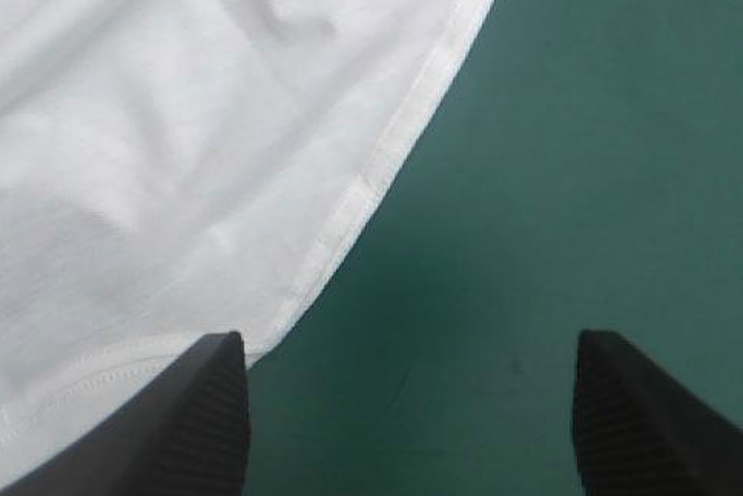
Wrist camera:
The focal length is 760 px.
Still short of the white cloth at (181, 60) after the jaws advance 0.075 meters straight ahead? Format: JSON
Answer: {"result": true}
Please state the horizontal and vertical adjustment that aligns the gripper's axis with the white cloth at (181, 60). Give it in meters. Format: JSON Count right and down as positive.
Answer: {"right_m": -0.070, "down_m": -0.026}
